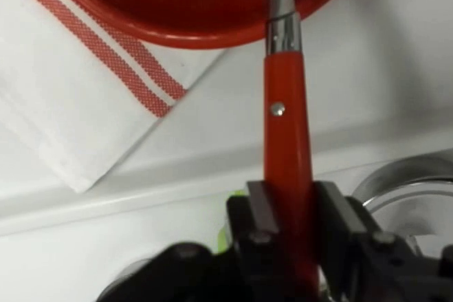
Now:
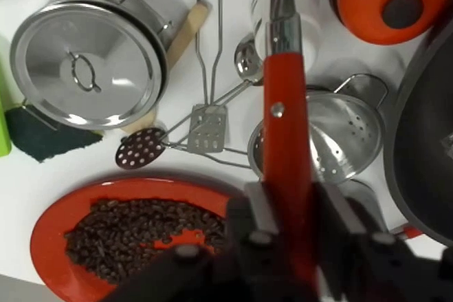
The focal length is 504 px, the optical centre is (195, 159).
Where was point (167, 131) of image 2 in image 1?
out of view
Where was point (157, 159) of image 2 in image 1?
out of view
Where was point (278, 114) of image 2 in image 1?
moved
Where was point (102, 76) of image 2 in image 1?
hidden
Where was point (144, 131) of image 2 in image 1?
out of view
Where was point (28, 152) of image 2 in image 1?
out of view
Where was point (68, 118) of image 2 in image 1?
out of view
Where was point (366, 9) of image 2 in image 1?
out of view
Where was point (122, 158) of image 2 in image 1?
out of view
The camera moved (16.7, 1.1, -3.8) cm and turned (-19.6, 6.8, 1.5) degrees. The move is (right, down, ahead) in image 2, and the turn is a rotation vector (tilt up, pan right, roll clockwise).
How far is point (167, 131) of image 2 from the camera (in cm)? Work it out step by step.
Match in image 1: out of view, so can't triangulate
Depth ≈ 42.3 cm
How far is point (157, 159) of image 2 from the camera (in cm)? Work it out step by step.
Match in image 1: out of view, so can't triangulate
Depth ≈ 44.9 cm
